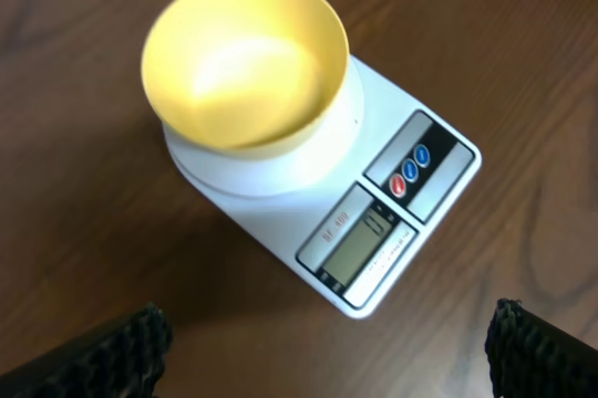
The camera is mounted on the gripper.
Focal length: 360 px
What distance is the pale yellow bowl at column 246, row 56 from the camera at? Reply in plain English. -> The pale yellow bowl at column 246, row 56 is at a depth of 250 millimetres.
gripper to the pale yellow bowl at column 246, row 56: go left or go right? Reply in plain English. -> The side of the gripper that the pale yellow bowl at column 246, row 56 is on is the left.
up or down, tool frame, gripper line to the pale yellow bowl at column 246, row 56, how far
Reply in plain English. -> The gripper's vertical error to the pale yellow bowl at column 246, row 56, expressed in its own frame, is 51 millimetres up.
Along the gripper's pointing direction, how far is the fingertip plane from the white scale at column 342, row 203? Reply in plain English. -> The approach-axis offset between the TCP and the white scale at column 342, row 203 is 147 millimetres.
Left/right offset of the white scale at column 342, row 203 with respect to the end effector? Reply in plain English. -> Centering the tool tip on the white scale at column 342, row 203 calls for a sideways translation of 8 millimetres to the right.
